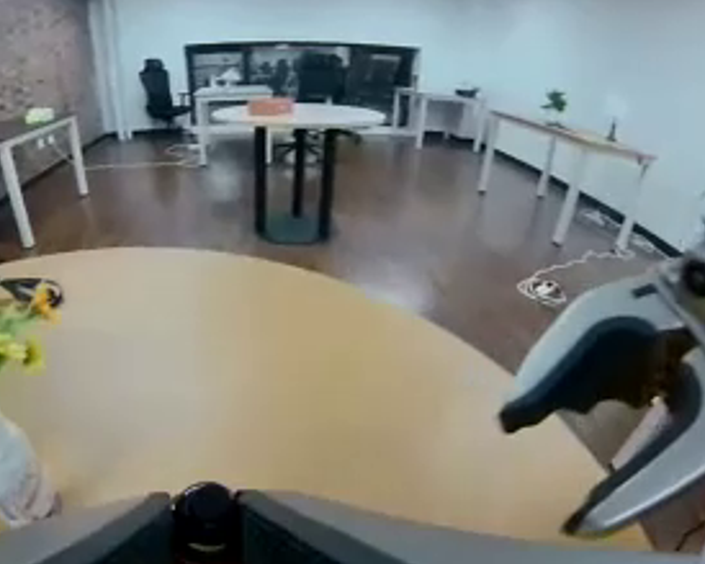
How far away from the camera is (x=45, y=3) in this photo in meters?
2.86

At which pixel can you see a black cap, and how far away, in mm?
(207, 531), 92 mm

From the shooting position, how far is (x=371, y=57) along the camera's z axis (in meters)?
5.57

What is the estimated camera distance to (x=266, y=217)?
252.7cm

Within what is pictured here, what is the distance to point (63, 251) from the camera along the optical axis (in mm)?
1950

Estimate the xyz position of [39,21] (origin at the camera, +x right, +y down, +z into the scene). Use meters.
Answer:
(-3.058, -2.960, 2.800)

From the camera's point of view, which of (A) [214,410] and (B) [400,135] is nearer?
(A) [214,410]

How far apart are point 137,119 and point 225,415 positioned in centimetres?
609.5

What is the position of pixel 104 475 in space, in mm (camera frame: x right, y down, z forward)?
(-175, 151, 231)

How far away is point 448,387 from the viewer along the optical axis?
399mm

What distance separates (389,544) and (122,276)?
51.3cm

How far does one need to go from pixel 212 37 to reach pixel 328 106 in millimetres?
3634

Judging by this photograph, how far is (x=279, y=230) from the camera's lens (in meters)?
2.53

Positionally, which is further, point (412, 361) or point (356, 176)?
point (356, 176)

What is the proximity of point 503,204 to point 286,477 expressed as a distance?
3812mm

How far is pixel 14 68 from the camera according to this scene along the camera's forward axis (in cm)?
245.8

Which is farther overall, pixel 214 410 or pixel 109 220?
pixel 109 220

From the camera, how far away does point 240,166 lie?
386.5cm
